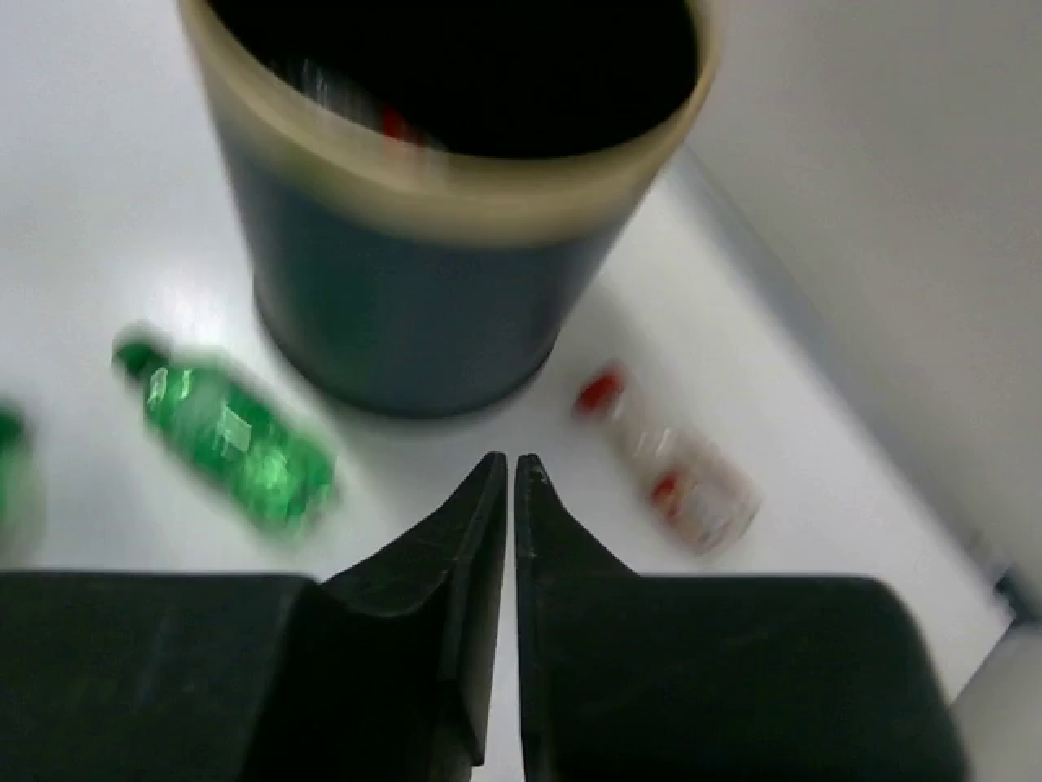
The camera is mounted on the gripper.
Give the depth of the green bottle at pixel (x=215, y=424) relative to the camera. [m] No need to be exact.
0.35 m

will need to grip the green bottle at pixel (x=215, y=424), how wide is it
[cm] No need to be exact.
5 cm

